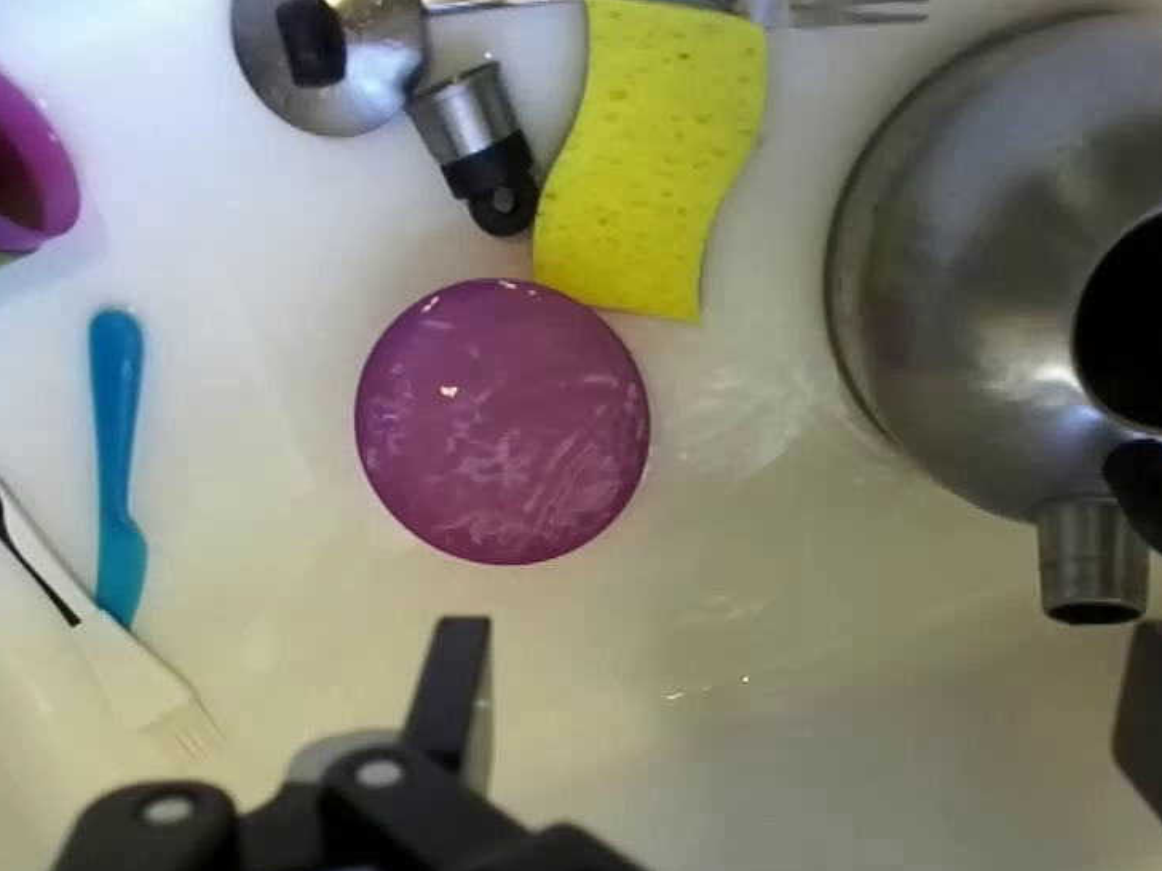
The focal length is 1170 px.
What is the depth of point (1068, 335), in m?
0.38
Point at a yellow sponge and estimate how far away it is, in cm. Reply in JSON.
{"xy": [650, 155], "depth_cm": 45.8}
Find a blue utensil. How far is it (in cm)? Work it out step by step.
Position in the image: (117, 468)
Edges: (115, 308), (120, 622)
Span in the image = √((120 - 115)² + (622 - 308)²) = 314 px
Real span ≈ 14.8 cm
Distance = focal length · real span / span in the image = 1170 · 14.8 / 314 = 55.1 cm
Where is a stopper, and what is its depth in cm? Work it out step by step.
Position in the image: (478, 141)
Edges: (448, 78), (524, 229)
Span in the image = √((524 - 448)² + (229 - 78)²) = 169 px
Real span ≈ 6.4 cm
Distance = focal length · real span / span in the image = 1170 · 6.4 / 169 = 44.3 cm
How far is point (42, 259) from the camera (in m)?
0.49
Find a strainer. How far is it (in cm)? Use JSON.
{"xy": [332, 53], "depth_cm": 42.7}
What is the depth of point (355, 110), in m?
0.46
